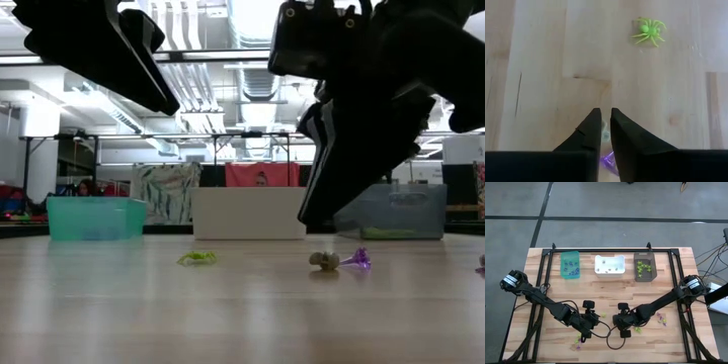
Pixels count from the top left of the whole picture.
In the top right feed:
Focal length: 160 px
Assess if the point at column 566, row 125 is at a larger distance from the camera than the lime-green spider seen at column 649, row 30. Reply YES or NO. NO
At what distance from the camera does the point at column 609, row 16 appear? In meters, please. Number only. 0.153
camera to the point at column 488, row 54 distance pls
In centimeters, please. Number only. 13.0
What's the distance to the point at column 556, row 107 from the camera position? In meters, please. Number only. 0.133
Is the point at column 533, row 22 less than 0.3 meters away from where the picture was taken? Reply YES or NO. YES
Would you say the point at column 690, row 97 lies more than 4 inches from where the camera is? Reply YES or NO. YES
